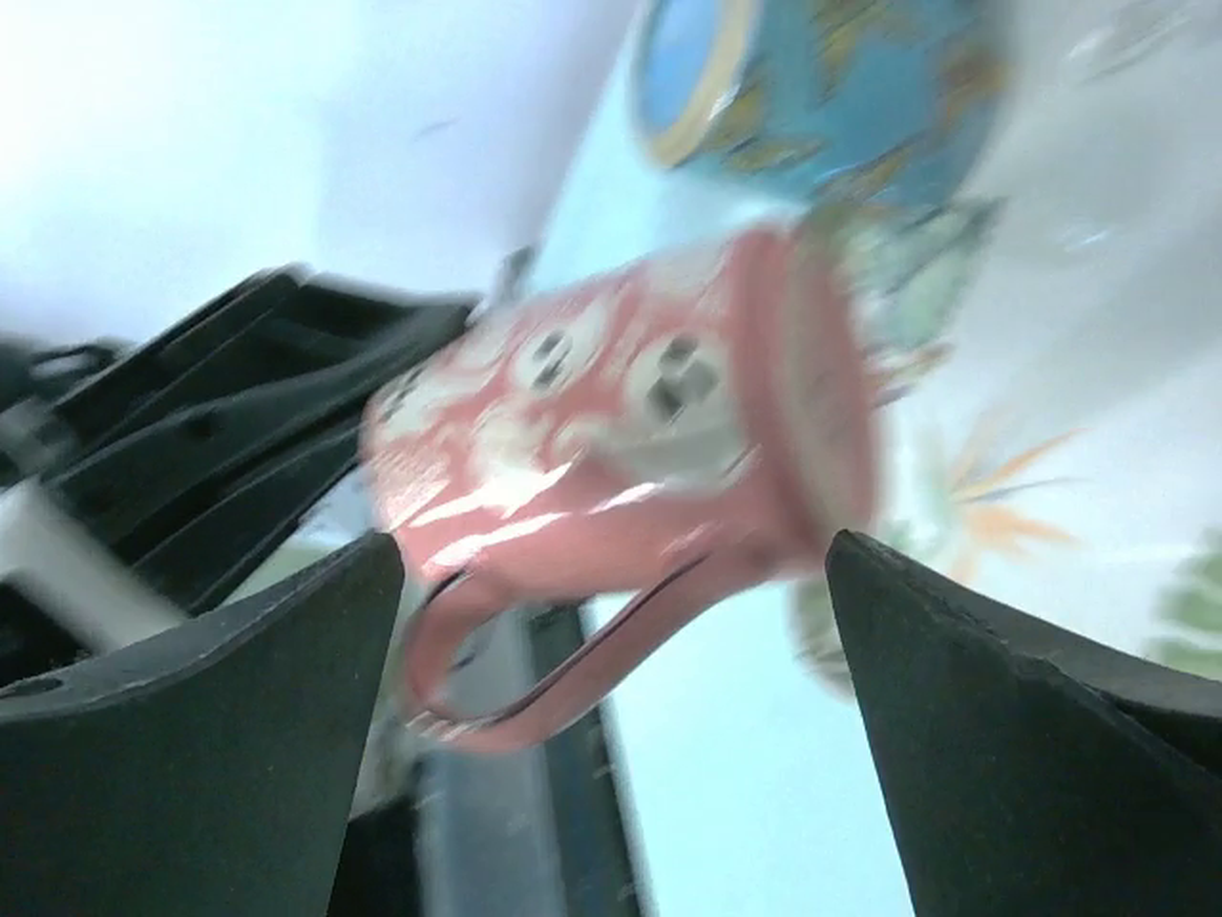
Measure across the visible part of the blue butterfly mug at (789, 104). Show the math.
Real size ≈ 13.1 cm
Edge pixels: (634, 104), (997, 104)
Size in the image = 997 − 634 = 363 px
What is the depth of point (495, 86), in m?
0.648
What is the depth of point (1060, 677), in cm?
7.7
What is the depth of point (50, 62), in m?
0.561
